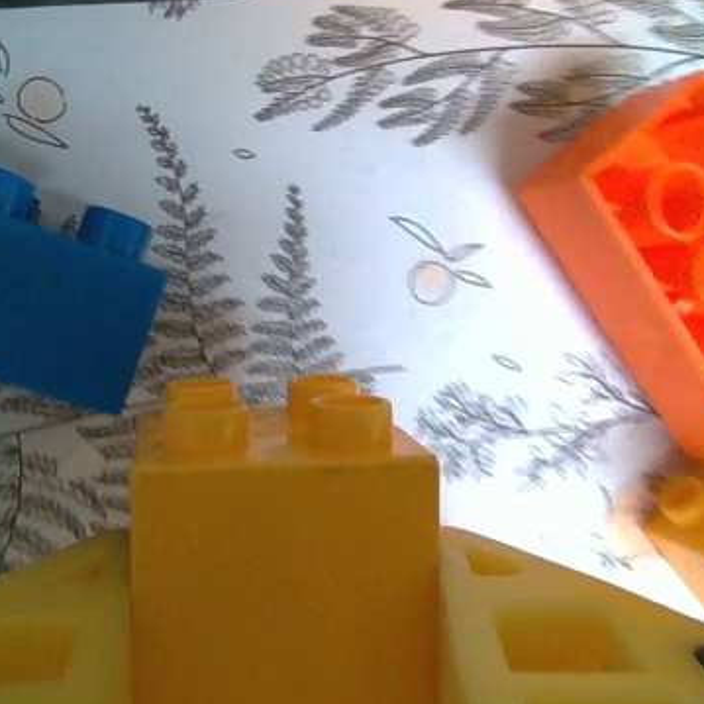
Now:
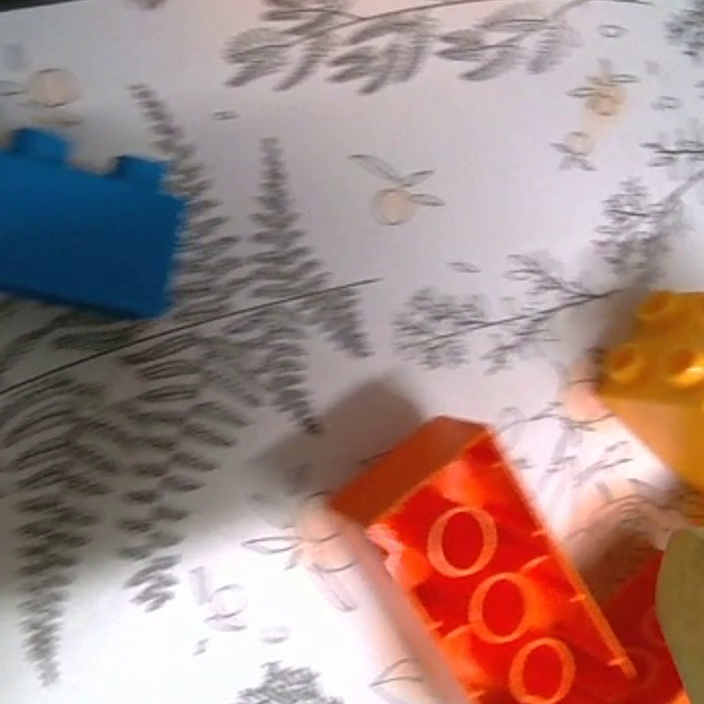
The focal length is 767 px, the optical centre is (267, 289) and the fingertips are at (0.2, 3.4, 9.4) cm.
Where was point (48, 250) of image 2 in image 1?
out of view
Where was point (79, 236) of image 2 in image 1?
[19, 308]
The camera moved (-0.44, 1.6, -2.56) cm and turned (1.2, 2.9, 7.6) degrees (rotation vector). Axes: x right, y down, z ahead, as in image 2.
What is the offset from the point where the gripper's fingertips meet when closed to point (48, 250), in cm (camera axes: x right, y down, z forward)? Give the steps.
In image 1: out of view, so can't triangulate
Depth ≈ 11.3 cm
Right of the camera = (x - centre x) * depth / focal length = (48 - 267) * 11.3 / 767 = -3.2 cm
Down from the camera = (y - centre y) * depth / focal length = (250 - 289) * 11.3 / 767 = -0.6 cm
Offset = (right, down, depth) - fingertips = (-3.2, -0.6, 11.3) - (0.2, 3.4, 9.4) = (-3.4, -4.0, 1.9) cm
Would the fingertips close on that exact spot? no
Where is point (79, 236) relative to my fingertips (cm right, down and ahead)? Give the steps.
In image 1: (19, 308)
Lens distortion: small
Without the rotation = (19, 308) rotated by (-1.2, -2.9, -7.6) degrees = (-19, 360)
Shift in y = 360 - 236 = 124 px
Pixels from centre = 360 - 289 = 71 px
Depth = (focal length * move down - pixels from centre * move ahead) / shift = (767 * 1.6 - 71 * (-2.56)) / 124 = (1227.2 - (-181.76)) / 124 = 1408.96 / 124 = 11.4 cm
Right of the camera = (x - centre x) * depth / focal length = (79 - 267) * 11.4 / 767 = -2.8 cm
Down from the camera = (y - centre y) * depth / focal length = (236 - 289) * 11.4 / 767 = -0.8 cm
Offset = (right, down, depth) - fingertips = (-2.8, -0.8, 11.4) - (0.2, 3.4, 9.4) = (-3.0, -4.2, 2.0) cm
Would the fingertips close on that exact spot? no
